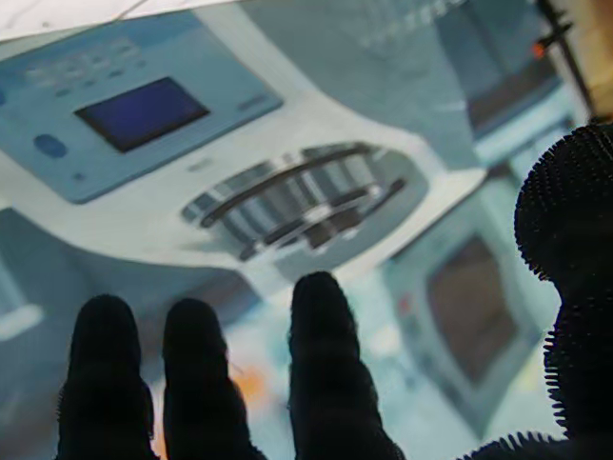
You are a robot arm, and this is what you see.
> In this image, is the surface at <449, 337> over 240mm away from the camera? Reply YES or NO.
YES
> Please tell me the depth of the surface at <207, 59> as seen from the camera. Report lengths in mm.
587mm
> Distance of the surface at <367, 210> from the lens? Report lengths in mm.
608mm
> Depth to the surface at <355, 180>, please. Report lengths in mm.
621mm
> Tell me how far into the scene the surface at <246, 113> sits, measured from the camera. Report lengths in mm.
587mm
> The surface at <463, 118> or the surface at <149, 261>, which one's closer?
the surface at <149, 261>
